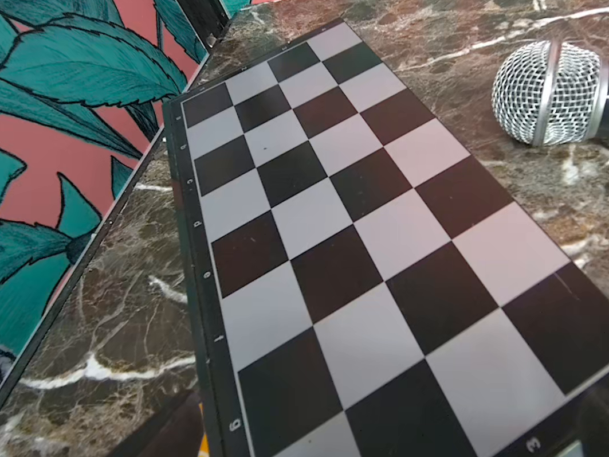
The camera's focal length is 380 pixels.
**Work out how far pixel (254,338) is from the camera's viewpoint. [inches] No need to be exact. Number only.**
6

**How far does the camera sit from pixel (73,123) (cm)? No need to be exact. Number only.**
34

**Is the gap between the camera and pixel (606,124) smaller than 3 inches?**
nope

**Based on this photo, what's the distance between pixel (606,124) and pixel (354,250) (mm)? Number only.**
128

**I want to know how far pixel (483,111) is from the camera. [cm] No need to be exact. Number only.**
22

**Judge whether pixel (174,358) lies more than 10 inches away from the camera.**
nope

